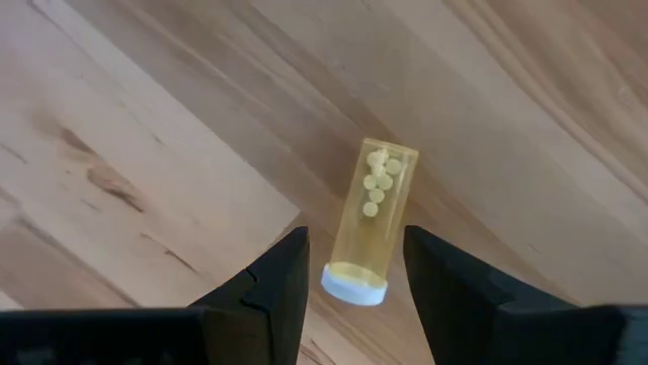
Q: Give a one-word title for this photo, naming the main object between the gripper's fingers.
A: Bottle
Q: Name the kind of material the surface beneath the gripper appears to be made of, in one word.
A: Wood
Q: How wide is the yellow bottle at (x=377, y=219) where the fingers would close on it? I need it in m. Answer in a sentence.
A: Side to side, the width of the yellow bottle at (x=377, y=219) is about 0.025 metres.
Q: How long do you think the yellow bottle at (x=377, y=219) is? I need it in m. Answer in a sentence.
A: End to end, the yellow bottle at (x=377, y=219) spans about 0.068 metres.
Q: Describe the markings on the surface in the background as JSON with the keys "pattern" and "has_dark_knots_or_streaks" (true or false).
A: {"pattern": "wood grain", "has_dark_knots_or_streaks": true}
